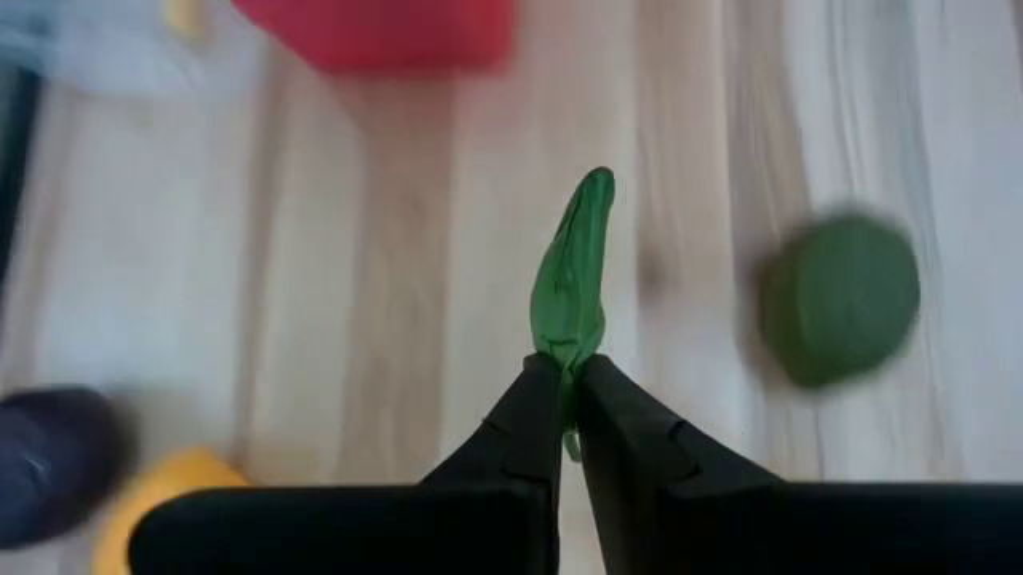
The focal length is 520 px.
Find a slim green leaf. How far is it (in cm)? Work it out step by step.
Pixel: (574, 280)
Opposite edges: (531, 310), (603, 315)
Size in the image = √((603 - 531)² + (315 - 310)²) = 72 px
Actual size ≈ 1.5 cm
Distance = focal length · actual size / size in the image = 520 · 1.5 / 72 = 10.8 cm
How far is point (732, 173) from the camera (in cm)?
24.1
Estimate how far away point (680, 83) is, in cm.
25.2
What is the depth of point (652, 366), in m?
0.23
